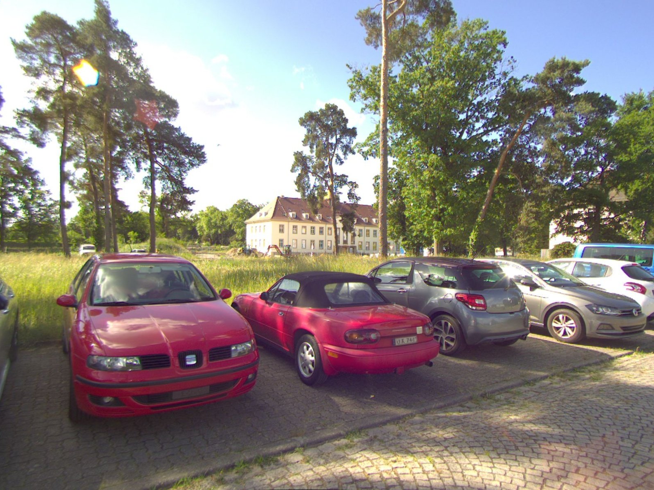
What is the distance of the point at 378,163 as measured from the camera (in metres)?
22.2

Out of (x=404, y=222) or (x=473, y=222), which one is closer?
(x=473, y=222)

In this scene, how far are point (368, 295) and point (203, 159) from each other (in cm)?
4343

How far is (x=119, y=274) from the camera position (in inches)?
232

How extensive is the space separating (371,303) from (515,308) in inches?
107

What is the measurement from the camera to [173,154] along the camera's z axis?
4710cm

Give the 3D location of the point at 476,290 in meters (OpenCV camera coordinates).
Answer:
(2.24, 0.65, 6.16)

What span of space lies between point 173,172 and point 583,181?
46.3 m

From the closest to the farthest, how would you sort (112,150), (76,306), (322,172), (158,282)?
(76,306)
(158,282)
(112,150)
(322,172)

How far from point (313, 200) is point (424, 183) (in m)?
18.0

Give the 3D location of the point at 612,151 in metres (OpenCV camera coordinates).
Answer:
(34.62, -10.99, 50.89)

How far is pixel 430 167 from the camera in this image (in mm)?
45167

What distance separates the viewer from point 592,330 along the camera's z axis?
7326 mm

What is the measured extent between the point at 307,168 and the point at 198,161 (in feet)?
51.3

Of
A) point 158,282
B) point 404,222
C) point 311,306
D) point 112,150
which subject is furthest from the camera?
point 404,222

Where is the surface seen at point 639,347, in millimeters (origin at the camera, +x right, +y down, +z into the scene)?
(5269, 1674, 7065)

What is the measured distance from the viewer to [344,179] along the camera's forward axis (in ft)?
186

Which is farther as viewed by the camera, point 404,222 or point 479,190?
point 404,222

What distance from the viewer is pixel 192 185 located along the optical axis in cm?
4766

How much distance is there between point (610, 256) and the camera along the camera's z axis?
10.2 meters

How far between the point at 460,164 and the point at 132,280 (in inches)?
1728

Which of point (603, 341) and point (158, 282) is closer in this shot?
point (158, 282)

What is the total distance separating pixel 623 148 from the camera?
1942 inches
